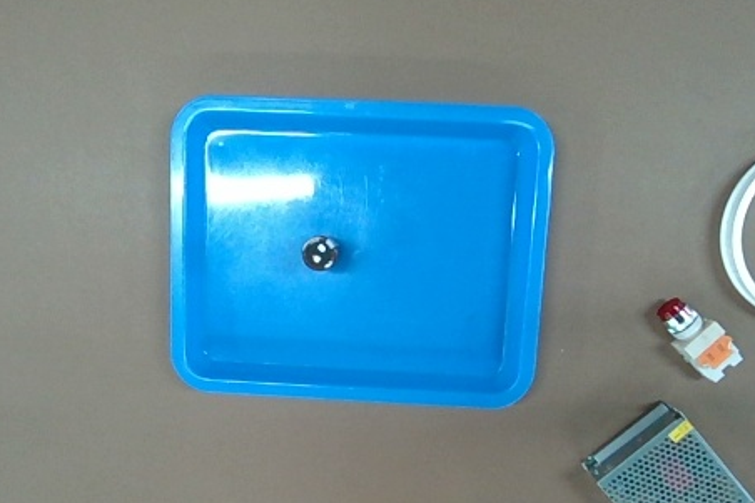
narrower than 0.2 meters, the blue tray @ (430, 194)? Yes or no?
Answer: No.
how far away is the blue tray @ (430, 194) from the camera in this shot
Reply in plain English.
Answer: The blue tray @ (430, 194) is at a depth of 0.589 meters.
